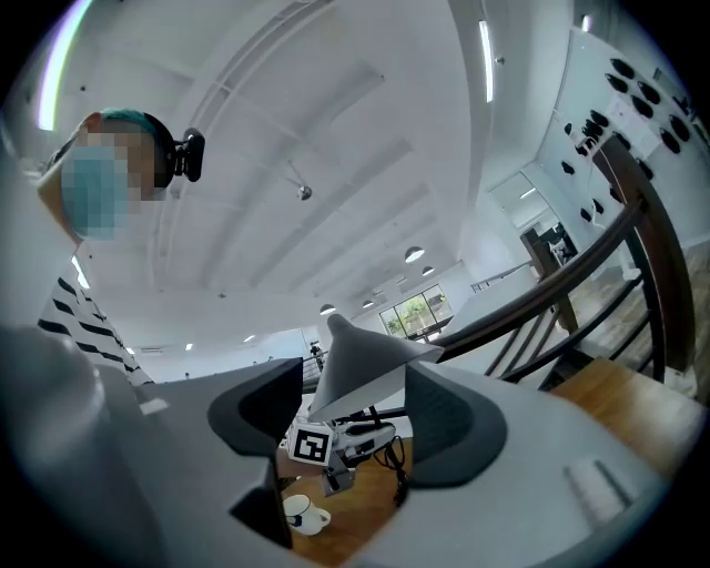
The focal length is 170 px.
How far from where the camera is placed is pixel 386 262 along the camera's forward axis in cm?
609.8

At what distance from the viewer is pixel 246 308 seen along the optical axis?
4648 mm

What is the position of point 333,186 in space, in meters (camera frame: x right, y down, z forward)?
(-0.360, -1.797, 2.981)

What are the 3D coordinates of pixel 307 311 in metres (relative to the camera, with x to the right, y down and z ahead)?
(-1.757, 1.231, 6.485)

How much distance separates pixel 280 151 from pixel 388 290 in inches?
240.71

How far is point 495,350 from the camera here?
146.5 centimetres

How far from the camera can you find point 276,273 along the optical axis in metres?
4.624

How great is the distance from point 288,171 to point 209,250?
7.744ft

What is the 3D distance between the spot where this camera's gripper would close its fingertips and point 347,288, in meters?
6.641

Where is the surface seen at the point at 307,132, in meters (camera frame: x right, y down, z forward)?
(-0.629, -2.104, 1.895)

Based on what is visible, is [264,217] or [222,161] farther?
[264,217]

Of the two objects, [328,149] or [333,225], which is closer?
[328,149]

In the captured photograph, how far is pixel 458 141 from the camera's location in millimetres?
1317

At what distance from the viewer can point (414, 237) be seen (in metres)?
5.382

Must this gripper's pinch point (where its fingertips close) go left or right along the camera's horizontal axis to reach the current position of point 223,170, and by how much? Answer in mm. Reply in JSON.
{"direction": "left", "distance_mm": 1837}

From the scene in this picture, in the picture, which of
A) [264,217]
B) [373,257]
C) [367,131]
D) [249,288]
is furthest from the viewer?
[373,257]

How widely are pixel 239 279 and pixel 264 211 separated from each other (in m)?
2.318

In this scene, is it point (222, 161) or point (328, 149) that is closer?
point (222, 161)

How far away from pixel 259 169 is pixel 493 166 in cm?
413.2

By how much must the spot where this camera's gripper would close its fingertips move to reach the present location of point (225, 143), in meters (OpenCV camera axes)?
(-1.630, -1.826, 1.391)

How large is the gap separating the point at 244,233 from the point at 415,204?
13.757ft

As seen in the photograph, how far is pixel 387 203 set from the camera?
12.650 ft

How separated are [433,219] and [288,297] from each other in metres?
5.555

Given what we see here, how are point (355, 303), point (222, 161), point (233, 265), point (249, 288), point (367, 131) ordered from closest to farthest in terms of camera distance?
1. point (222, 161)
2. point (367, 131)
3. point (233, 265)
4. point (249, 288)
5. point (355, 303)

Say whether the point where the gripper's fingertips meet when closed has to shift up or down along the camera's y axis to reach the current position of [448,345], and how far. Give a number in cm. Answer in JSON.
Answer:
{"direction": "down", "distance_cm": 17.1}

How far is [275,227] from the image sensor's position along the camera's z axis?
10.748 feet

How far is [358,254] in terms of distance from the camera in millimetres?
5230
